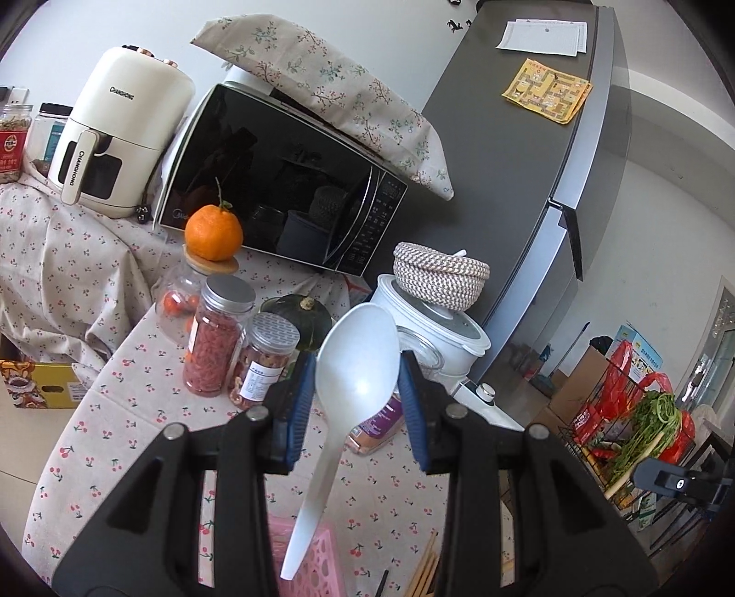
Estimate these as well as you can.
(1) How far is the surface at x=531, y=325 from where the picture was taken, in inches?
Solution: 25.3 inches
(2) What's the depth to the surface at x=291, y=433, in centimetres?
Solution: 7.3 centimetres
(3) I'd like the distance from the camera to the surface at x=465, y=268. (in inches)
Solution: 16.1 inches
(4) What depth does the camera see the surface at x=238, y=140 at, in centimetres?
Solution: 36.8 centimetres
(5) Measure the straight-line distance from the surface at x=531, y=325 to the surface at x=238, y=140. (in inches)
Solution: 30.6 inches
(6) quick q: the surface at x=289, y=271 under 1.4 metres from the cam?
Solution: yep
